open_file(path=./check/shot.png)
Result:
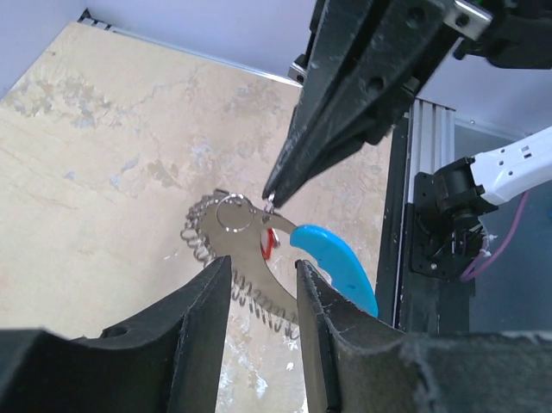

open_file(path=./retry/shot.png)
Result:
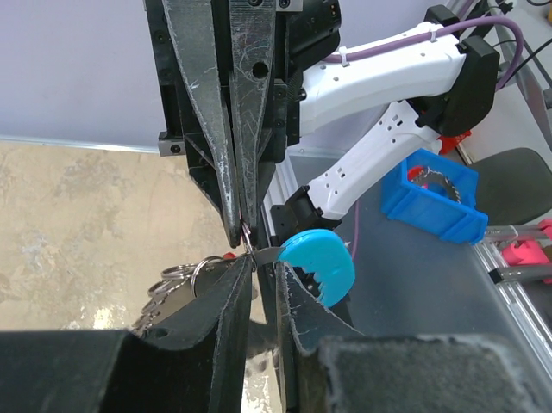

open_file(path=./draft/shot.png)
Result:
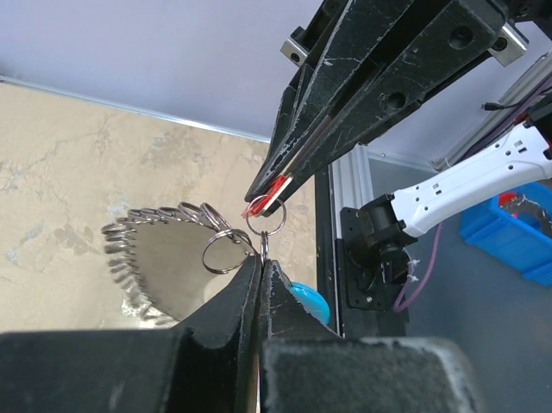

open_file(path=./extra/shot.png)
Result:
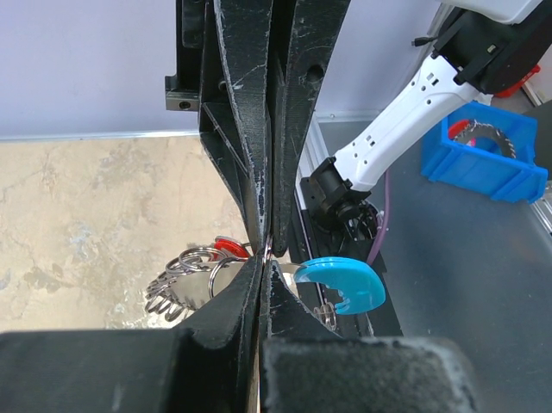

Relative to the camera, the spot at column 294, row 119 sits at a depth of 14.0 cm.
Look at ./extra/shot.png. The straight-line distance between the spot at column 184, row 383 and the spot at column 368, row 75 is 77.9 cm.
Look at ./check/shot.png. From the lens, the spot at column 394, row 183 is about 63.3 cm away.
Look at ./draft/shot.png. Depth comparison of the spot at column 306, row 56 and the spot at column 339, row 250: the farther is the spot at column 339, row 250.
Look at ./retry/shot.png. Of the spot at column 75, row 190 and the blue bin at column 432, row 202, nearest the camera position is the spot at column 75, row 190.
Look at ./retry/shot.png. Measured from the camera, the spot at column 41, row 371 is 3.1 cm away.
